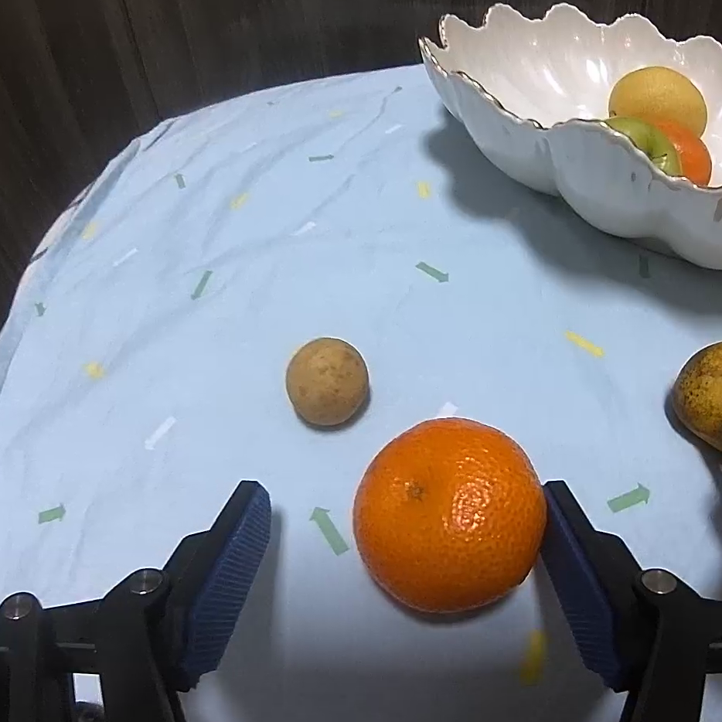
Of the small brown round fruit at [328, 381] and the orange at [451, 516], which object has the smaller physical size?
the small brown round fruit

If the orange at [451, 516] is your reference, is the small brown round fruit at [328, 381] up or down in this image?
up

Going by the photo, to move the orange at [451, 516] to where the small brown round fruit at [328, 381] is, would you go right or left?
left

